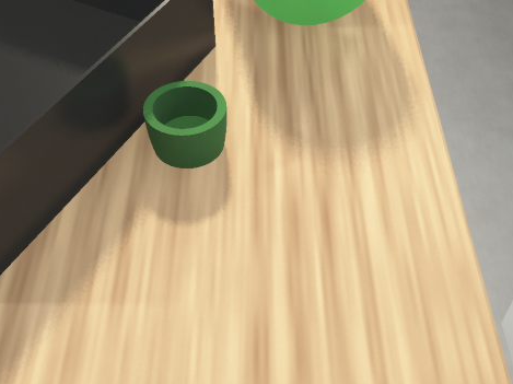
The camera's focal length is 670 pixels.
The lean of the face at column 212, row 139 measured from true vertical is 3 degrees.
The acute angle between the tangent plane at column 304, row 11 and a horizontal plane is 90 degrees.
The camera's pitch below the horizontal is 48 degrees.
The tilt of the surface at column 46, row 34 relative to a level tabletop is 0 degrees.
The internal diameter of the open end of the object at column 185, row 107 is 2.5 centimeters.
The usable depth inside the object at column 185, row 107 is 1.5 centimeters.
